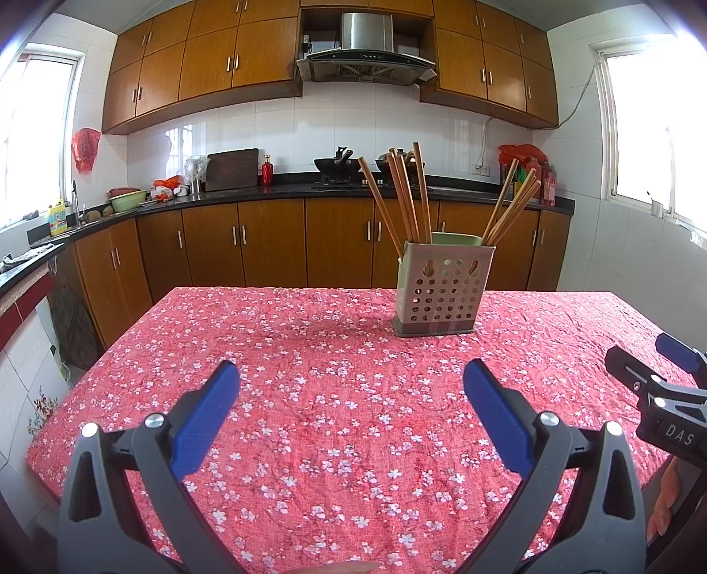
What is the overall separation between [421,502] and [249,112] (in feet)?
7.27

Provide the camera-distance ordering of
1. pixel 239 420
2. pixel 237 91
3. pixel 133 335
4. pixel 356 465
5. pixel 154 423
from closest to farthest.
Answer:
pixel 154 423, pixel 356 465, pixel 239 420, pixel 133 335, pixel 237 91

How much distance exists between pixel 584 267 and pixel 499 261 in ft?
2.36

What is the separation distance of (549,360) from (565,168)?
2.07 metres

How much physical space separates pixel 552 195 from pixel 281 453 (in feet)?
7.10

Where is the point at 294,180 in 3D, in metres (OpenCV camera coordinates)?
(-0.420, -0.771, 1.808)

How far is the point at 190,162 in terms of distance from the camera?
62.16 inches

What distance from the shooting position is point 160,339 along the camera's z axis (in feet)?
1.12

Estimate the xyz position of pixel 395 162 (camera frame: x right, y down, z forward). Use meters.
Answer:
(0.044, -0.131, 0.258)

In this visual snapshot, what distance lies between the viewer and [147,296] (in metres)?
1.47

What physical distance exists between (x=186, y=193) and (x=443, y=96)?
6.554 feet

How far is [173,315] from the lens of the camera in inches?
16.20

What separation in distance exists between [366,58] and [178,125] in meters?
1.53

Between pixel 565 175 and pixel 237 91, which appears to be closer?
pixel 237 91

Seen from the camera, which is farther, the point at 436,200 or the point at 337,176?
the point at 337,176

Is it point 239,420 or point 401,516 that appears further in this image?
point 239,420

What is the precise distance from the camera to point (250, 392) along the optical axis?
0.900 feet

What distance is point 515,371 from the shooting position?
305 mm

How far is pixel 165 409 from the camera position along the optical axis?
229 millimetres

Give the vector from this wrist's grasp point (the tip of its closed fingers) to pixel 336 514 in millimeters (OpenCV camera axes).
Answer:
(-12, 139, 24)

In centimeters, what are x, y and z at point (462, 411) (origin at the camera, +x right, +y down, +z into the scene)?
(11.8, 13.2, 25.4)

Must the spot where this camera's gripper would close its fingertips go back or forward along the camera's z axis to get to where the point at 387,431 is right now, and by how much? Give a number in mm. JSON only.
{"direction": "forward", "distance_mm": 106}

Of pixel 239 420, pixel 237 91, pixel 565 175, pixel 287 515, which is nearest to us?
pixel 287 515

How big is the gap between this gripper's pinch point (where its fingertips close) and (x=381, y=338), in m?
0.26

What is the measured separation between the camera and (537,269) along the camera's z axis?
1.66 metres

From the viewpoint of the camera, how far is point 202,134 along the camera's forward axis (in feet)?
5.30

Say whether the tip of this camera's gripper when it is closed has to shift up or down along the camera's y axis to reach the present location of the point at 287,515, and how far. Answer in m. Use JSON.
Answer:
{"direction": "down", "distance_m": 0.140}
